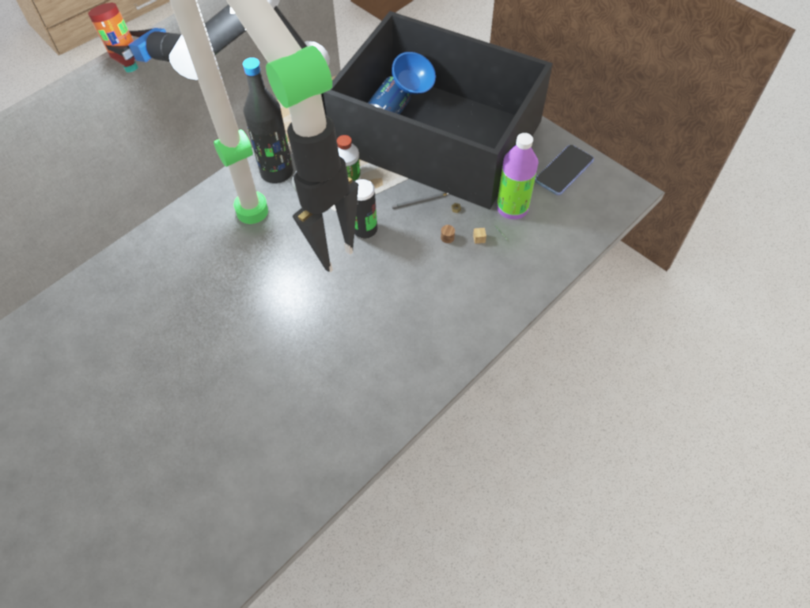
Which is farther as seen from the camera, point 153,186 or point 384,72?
point 153,186

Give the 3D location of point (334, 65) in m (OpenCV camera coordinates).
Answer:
(-0.220, -0.739, 2.238)

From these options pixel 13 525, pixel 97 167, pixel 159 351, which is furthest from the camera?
pixel 97 167

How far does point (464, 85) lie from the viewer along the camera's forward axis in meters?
1.72

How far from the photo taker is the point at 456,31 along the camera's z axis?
2.90 meters

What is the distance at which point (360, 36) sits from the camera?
9.461 ft

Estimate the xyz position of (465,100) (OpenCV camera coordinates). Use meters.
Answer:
(0.146, -0.492, 1.745)

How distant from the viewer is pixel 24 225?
175.6 cm

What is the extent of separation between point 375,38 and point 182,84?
0.55m

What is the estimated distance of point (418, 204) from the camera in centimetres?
158.1

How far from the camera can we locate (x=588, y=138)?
2.15m

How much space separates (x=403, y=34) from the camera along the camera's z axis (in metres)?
1.68

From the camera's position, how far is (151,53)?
1526 millimetres

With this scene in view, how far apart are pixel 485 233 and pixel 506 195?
0.300ft

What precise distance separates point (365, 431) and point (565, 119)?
4.235 ft

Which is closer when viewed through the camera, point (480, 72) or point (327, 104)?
point (327, 104)

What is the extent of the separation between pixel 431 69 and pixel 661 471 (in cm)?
120.1
